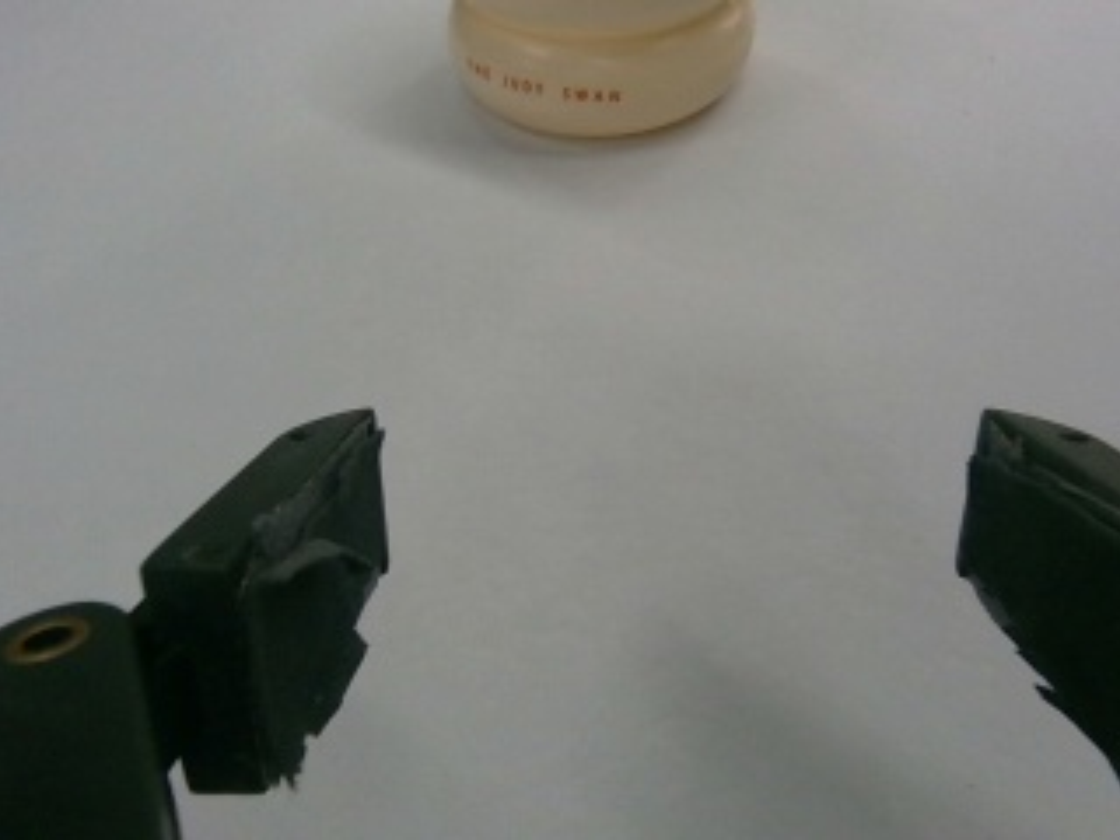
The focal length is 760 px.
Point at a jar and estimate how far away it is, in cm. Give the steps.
Pixel: (603, 61)
Edge pixels: (463, 70), (740, 70)
Span in pixels = 740 − 463 = 277 px
Real span ≈ 8.8 cm
Distance from the camera = focal length × real span ÷ span in pixels = 760 × 8.8 ÷ 277 = 24.1 cm
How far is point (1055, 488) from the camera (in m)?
0.080
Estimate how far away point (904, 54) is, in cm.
27.3
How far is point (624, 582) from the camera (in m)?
0.159
